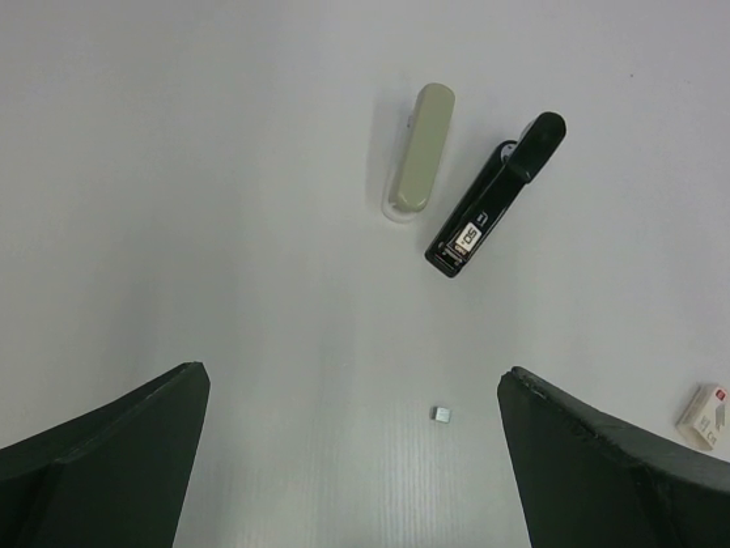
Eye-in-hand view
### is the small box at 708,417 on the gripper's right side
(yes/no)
Yes

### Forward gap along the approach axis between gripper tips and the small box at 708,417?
139 millimeters

